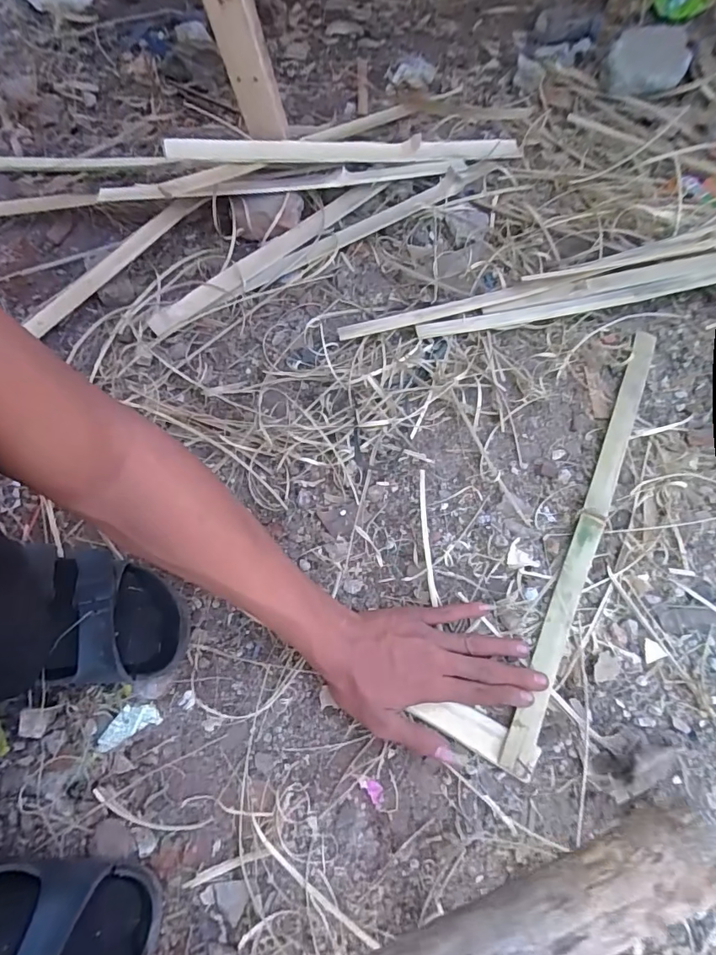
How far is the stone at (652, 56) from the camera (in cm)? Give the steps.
Endpoints: (603, 61), (691, 61)
Real size ≈ 14.6 cm
Size in the image = 691 - 603 = 88 px
Focal length ≈ 470 px
Depth = focal length · real size / size in the image = 470 · 14.6 / 88 = 78.0 cm
